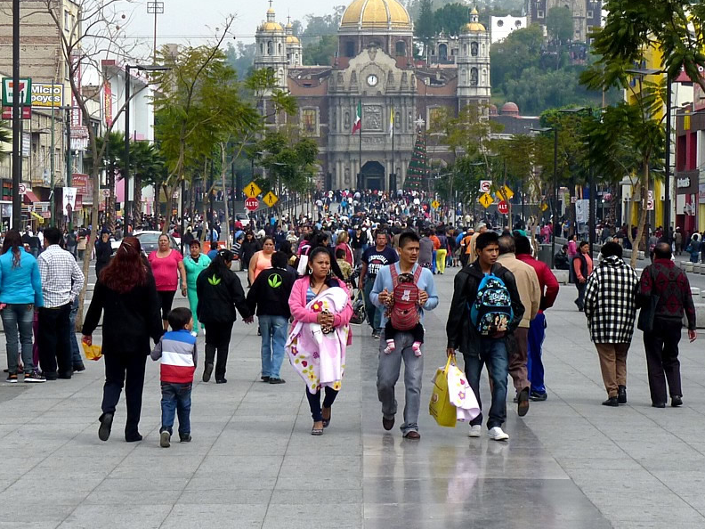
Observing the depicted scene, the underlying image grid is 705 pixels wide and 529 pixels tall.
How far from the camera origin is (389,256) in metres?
22.5

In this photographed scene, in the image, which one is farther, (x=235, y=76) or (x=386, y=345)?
(x=235, y=76)

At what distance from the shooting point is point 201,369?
18.0 m

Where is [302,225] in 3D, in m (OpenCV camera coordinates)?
(-1.82, -1.40, 56.06)

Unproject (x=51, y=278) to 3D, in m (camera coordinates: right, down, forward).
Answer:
(-3.14, 0.14, 16.26)

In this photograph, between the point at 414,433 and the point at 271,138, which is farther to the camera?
the point at 271,138

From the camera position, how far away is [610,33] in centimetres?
2487

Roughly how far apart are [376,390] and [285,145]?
64.3 metres

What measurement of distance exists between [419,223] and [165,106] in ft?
67.5

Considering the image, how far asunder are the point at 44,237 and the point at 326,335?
6.08m

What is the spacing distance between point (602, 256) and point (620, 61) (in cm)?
1293

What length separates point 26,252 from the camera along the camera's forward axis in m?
16.2

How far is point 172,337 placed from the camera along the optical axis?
38.2 ft

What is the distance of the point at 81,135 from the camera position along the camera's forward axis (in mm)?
77036

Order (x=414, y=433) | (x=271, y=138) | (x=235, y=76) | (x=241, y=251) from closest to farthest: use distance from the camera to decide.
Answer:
(x=414, y=433), (x=241, y=251), (x=235, y=76), (x=271, y=138)

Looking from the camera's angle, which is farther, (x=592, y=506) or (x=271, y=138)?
(x=271, y=138)

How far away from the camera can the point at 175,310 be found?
11.8m

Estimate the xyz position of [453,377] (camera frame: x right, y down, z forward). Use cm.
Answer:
(76, 85, 1164)

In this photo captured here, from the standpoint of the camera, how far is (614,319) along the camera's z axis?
46.0 feet

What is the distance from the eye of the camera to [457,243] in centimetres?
5248

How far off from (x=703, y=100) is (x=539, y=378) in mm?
65745

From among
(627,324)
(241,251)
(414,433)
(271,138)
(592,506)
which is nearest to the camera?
(592,506)

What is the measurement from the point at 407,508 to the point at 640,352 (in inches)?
489
